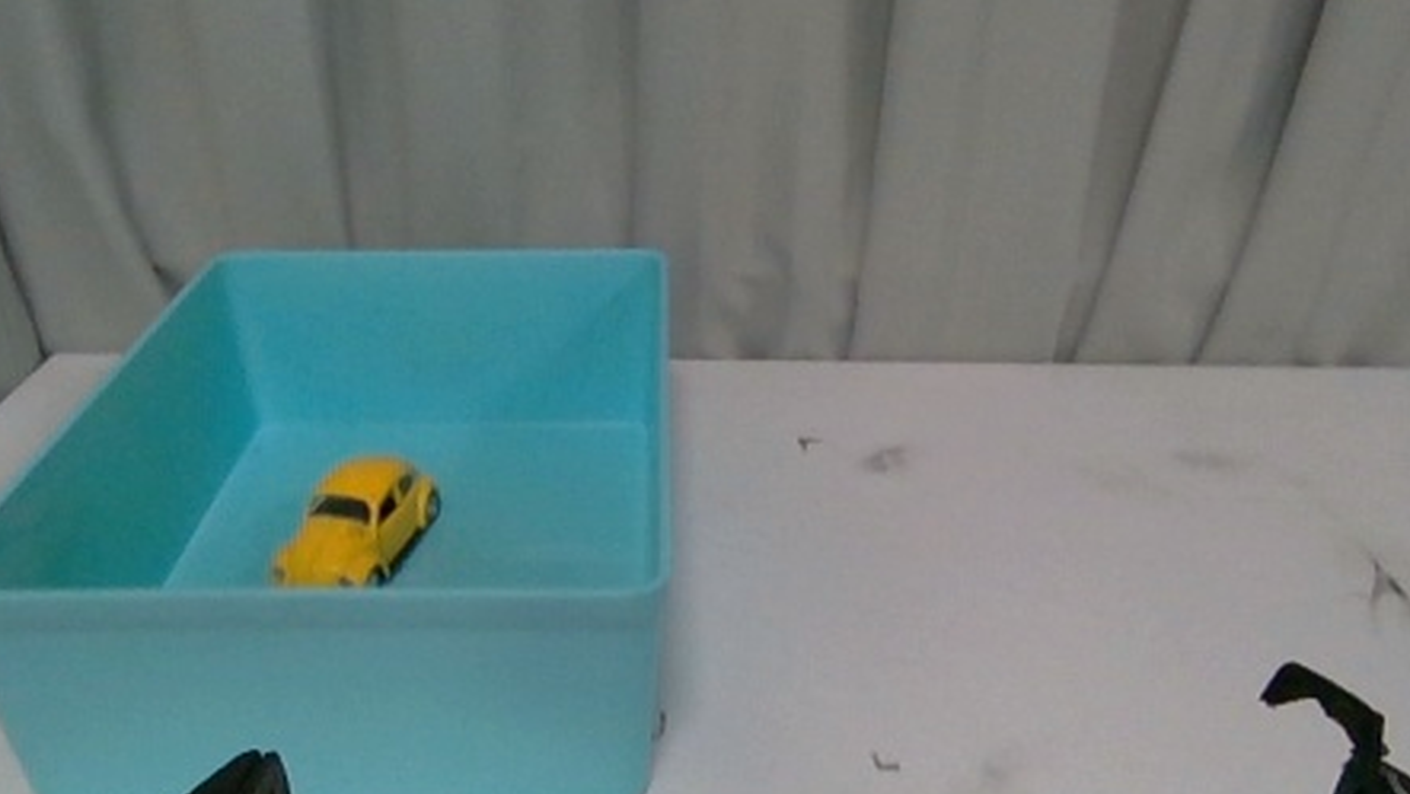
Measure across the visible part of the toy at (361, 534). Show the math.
Real size ≈ 4.5 cm
Opposite edges: (311, 503), (401, 558)
Size in the image = sqrt((401 - 311)^2 + (558 - 503)^2) = 105 px
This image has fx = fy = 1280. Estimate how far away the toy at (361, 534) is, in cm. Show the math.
Distance = focal length * real size / size in the image = 1280 * 4.5 / 105 = 54.9 cm
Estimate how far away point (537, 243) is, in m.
0.696
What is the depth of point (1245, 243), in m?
0.687
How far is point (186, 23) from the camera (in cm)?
64.2
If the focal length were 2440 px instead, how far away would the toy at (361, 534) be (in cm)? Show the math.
Distance = focal length * real size / size in the image = 2440 * 4.5 / 105 = 104.6 cm
